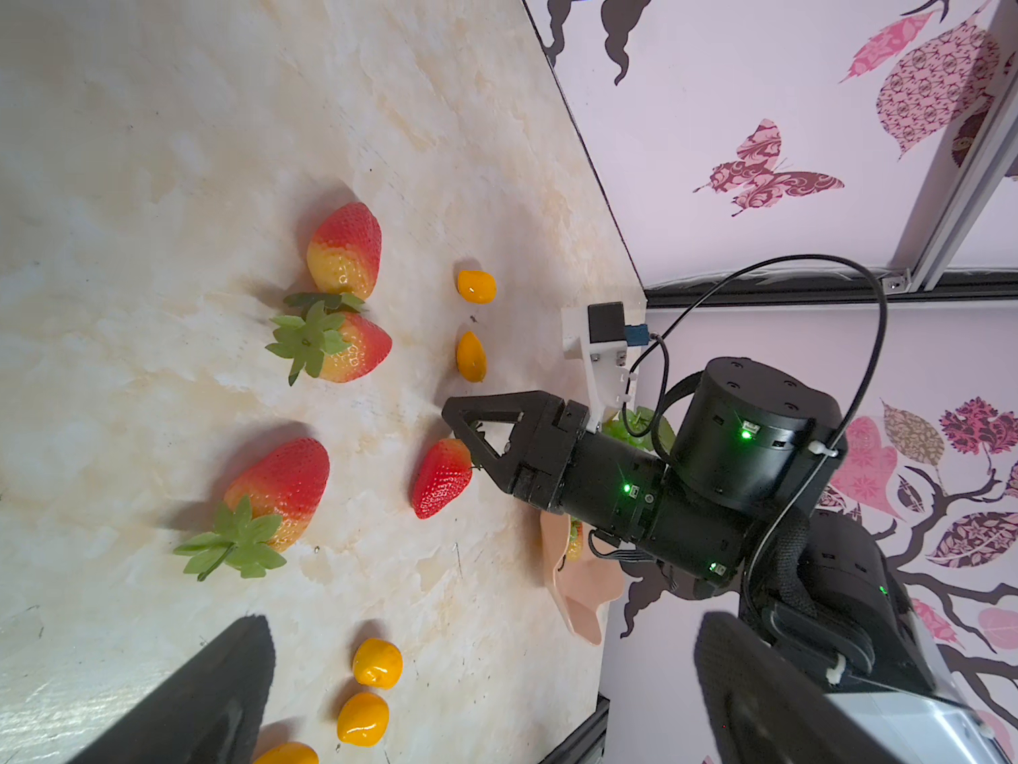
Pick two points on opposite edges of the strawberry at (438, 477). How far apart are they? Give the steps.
Real size ≈ 3.5 cm
Edges: (422, 461), (456, 496)
Apparent size = √((456 - 422)² + (496 - 461)²) = 49 px
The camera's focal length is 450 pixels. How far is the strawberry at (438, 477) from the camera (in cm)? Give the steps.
Depth = focal length · real size / apparent size = 450 · 3.5 / 49 = 32.1 cm
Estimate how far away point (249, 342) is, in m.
0.216
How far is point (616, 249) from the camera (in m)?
0.713
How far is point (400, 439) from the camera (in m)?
0.312
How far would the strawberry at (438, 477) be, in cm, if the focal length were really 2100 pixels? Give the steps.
Depth = focal length · real size / apparent size = 2100 · 3.5 / 49 = 150.0 cm
